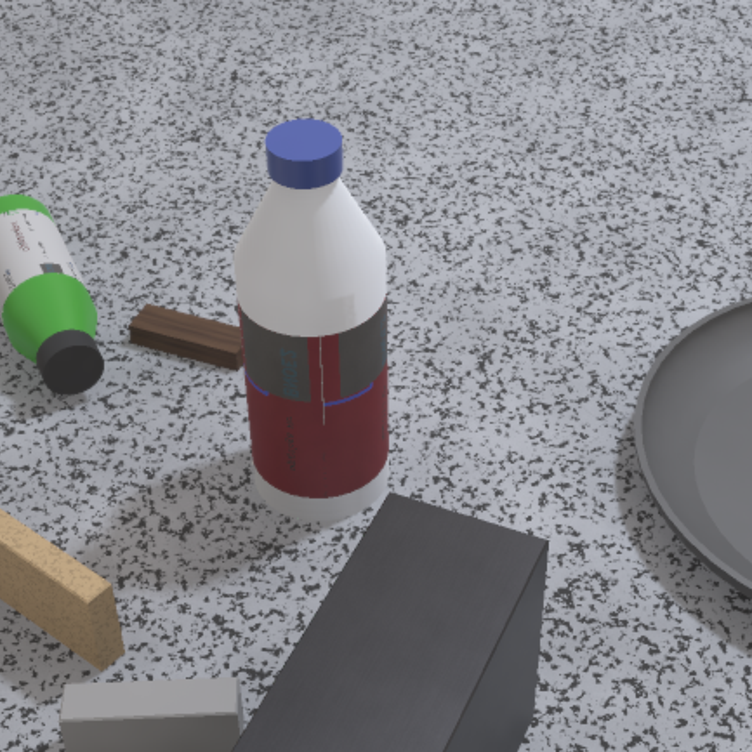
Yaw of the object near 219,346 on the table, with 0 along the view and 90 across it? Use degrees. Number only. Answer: 67
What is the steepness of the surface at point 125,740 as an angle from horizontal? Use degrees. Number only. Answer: 90
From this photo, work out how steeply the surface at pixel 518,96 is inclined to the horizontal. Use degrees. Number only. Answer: 0
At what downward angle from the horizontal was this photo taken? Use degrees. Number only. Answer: 41
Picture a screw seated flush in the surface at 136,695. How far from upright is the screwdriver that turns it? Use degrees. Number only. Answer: 0
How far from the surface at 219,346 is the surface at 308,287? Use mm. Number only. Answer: 169
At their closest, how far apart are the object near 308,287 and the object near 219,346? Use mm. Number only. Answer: 54
